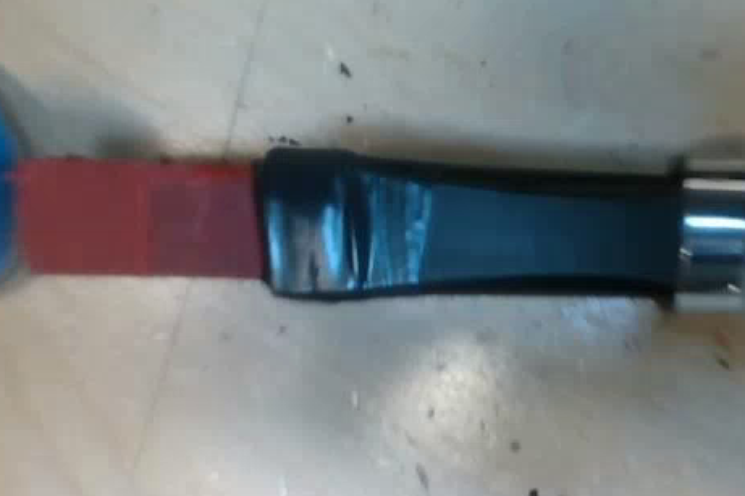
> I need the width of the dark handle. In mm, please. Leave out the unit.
21
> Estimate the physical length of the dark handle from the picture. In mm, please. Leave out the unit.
70
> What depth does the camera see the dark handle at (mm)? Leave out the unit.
168
